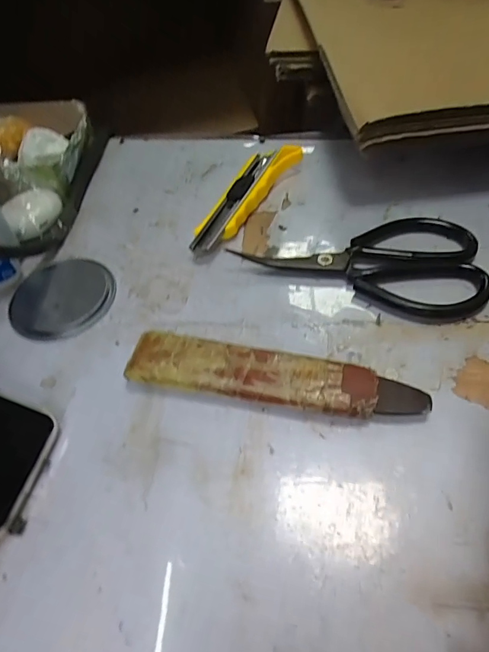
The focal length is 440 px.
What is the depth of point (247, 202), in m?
0.376
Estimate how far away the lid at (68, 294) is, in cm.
34.8
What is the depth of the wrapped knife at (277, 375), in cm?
27.7
